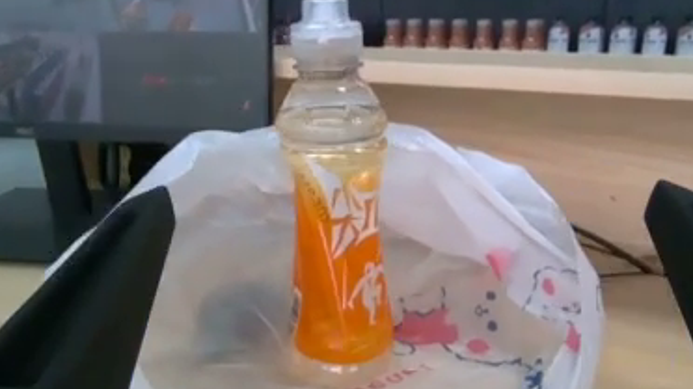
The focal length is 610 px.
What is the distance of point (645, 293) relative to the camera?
1.591 ft

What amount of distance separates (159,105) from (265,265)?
234mm

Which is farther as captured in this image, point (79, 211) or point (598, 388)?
point (79, 211)

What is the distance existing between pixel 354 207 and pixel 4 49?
436 mm

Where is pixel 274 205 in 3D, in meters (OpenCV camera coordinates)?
(-0.047, 0.008, 0.403)

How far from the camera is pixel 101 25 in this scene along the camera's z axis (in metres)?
0.578

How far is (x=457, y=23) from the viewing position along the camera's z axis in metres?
1.803

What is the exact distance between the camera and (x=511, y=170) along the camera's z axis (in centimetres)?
42.3

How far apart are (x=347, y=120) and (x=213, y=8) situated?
28.6 cm

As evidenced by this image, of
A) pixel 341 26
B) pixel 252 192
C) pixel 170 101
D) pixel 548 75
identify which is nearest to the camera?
pixel 341 26

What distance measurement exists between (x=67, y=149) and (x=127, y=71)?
11.6 centimetres

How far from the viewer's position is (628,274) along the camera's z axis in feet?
1.693

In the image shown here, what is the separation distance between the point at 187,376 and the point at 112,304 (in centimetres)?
31.2

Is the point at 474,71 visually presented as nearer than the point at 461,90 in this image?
Yes

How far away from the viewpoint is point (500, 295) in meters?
0.424

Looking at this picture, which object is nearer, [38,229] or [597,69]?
[597,69]

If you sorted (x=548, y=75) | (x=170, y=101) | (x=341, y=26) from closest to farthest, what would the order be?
1. (x=341, y=26)
2. (x=548, y=75)
3. (x=170, y=101)

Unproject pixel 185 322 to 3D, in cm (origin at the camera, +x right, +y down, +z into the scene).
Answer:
(-10.5, 8.5, 39.7)

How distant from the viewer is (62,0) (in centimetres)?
58.0

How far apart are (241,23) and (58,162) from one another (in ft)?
0.816

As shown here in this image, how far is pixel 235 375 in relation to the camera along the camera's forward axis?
0.382 meters

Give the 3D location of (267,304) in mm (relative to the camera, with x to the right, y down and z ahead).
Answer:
(-55, 78, 422)

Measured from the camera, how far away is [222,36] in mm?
561
